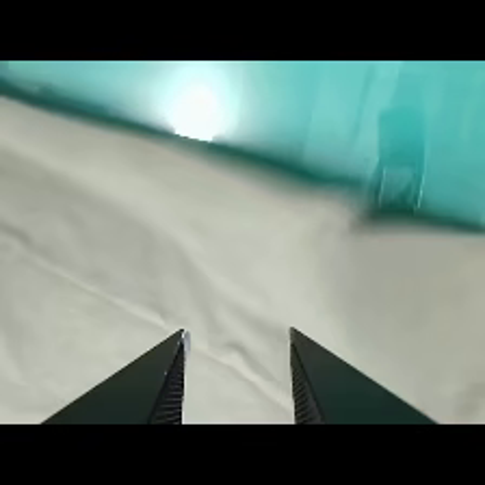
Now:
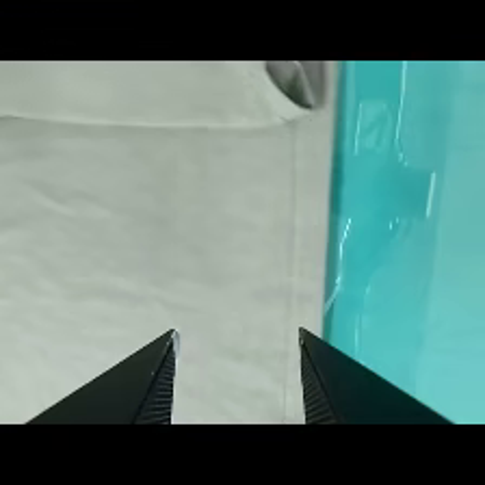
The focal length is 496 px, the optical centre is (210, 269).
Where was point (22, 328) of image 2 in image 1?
out of view
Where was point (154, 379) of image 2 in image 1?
on the gripper
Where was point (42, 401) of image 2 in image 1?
out of view
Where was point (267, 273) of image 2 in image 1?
out of view
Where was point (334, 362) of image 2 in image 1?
on the gripper
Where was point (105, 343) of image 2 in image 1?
out of view
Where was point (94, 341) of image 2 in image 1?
out of view
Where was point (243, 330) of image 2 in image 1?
out of view
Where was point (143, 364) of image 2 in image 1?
on the gripper
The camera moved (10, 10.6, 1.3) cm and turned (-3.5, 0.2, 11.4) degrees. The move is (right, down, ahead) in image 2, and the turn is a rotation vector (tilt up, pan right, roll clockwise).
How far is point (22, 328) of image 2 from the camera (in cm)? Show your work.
Match in image 1: out of view, so can't triangulate
Estimated depth ≈ 33.8 cm
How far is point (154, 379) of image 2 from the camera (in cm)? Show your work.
Match in image 1: it moves with the camera, so can't triangulate
Estimated depth ≈ 13.1 cm
